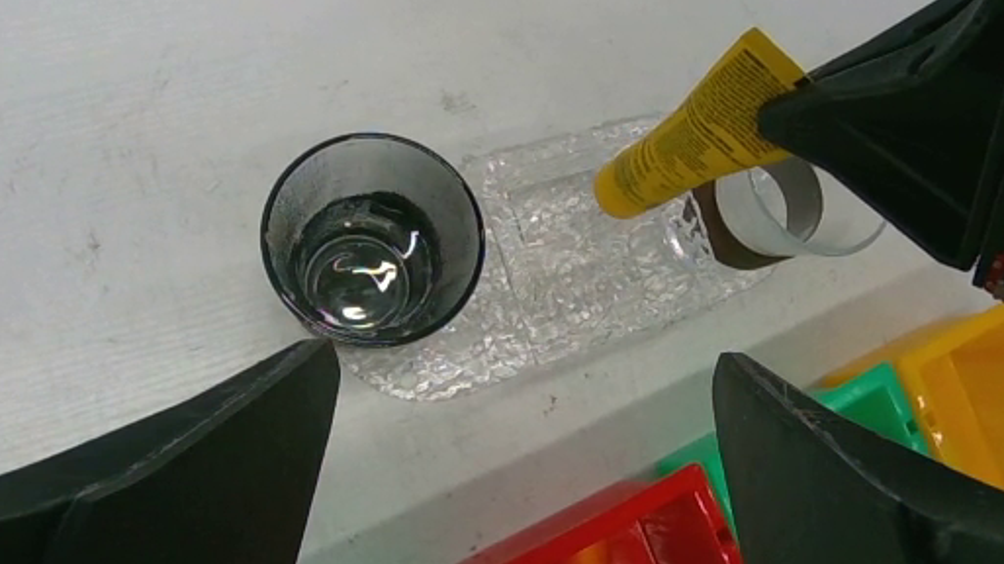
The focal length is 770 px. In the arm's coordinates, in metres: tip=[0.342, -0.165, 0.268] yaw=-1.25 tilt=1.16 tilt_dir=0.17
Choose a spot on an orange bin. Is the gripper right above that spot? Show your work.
Orange bin: at (993, 382)
Where the gripper would land: (379, 427)
Error right in the image ≈ 0.372 m
Error up in the image ≈ 0.035 m
Image right, in the arm's axes = (cos(yaw), sin(yaw)) = (cos(-1.25), sin(-1.25)) = (0.315, -0.949)
Image up, in the arm's axes = (-sin(yaw), cos(yaw)) = (0.949, 0.315)
Move = error right × image right + error up × image up = 0.372 × (0.315, -0.949) + 0.035 × (0.949, 0.315) = (0.150, -0.342) m
Target = tip + move = (0.342, -0.165) + (0.150, -0.342) = (0.492, -0.507) m
Distance to move = √(0.150² + (-0.342)²) = 0.373 m
Lined up (within 0.02 m)? 0.373 ≥ 0.02, so no
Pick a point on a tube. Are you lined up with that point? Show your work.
Tube: at (705, 140)
Where the gripper would land: (379, 427)
Error right in the image ≈ 0.089 m
Error up in the image ≈ 0.095 m
Image right, in the arm's axes = (cos(yaw), sin(yaw)) = (cos(-1.25), sin(-1.25)) = (0.315, -0.949)
Image up, in the arm's axes = (-sin(yaw), cos(yaw)) = (0.949, 0.315)
Move = error right × image right + error up × image up = 0.089 × (0.315, -0.949) + 0.095 × (0.949, 0.315) = (0.118, -0.055) m
Target = tip + move = (0.342, -0.165) + (0.118, -0.055) = (0.460, -0.220) m
Distance to move = √(0.118² + (-0.055)²) = 0.130 m
Lined up (within 0.02 m)? 0.130 ≥ 0.02, so no
